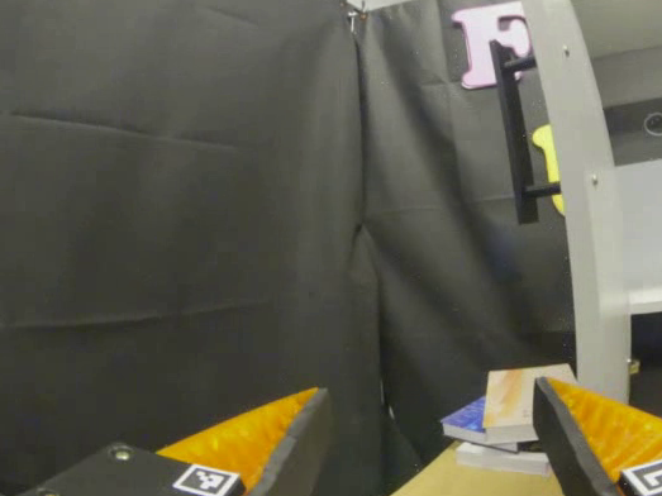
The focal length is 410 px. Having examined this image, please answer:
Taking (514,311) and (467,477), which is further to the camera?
(514,311)

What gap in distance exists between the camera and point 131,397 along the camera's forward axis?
2.481 ft

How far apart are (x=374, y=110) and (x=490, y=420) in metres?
1.11

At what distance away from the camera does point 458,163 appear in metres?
1.14

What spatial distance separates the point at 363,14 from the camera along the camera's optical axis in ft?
4.29

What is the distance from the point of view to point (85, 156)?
0.74 meters

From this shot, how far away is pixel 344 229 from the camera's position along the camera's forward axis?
48.21 inches

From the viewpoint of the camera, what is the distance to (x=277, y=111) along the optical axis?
43.63 inches

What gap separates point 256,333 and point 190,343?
17.7 cm

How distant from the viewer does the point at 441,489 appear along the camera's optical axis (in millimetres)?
518

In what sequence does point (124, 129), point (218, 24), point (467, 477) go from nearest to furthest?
point (467, 477) < point (124, 129) < point (218, 24)

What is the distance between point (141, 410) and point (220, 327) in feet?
1.02

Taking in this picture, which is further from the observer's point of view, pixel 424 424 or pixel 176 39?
pixel 424 424

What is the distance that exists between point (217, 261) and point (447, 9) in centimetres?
118.9

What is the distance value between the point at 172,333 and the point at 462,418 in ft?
2.06

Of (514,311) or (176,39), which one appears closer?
(176,39)

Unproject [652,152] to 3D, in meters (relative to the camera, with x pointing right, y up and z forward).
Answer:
(0.568, 0.176, 0.535)

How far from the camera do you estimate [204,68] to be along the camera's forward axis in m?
0.95

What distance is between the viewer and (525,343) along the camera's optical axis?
1.07m

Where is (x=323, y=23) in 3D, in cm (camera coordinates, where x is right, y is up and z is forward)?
(-6.9, 93.1, 129.3)

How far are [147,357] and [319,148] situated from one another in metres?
0.83

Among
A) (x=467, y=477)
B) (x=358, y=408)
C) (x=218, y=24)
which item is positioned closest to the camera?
(x=467, y=477)

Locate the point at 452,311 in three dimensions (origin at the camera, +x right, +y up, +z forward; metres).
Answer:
(0.358, -0.229, 1.178)
